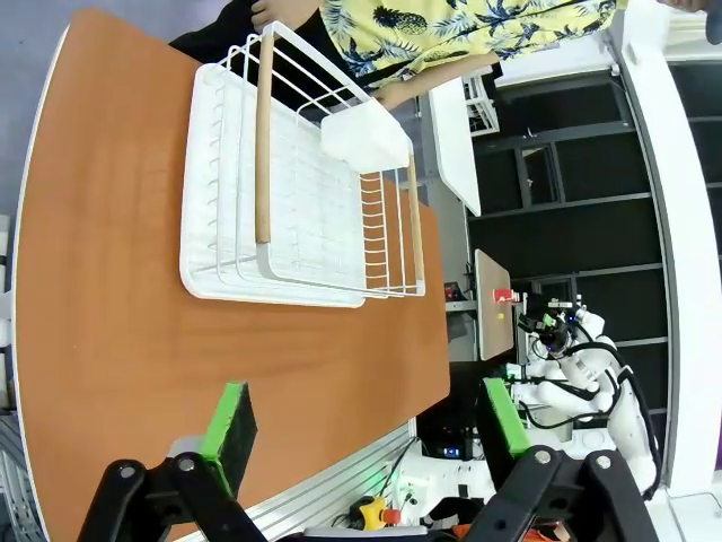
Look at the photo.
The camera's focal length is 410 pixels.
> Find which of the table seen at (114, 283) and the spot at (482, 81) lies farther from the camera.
That would be the spot at (482, 81).
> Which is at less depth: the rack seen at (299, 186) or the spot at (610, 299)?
The rack seen at (299, 186) is closer to the camera.
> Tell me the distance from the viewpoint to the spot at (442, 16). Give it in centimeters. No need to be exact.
Its depth is about 64 cm.
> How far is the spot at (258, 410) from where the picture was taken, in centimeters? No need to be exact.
The spot at (258, 410) sits about 51 cm away.
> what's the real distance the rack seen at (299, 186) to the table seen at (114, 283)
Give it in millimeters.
Looks like 367 mm.
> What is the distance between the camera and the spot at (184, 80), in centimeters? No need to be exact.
I'd estimate 44 cm.
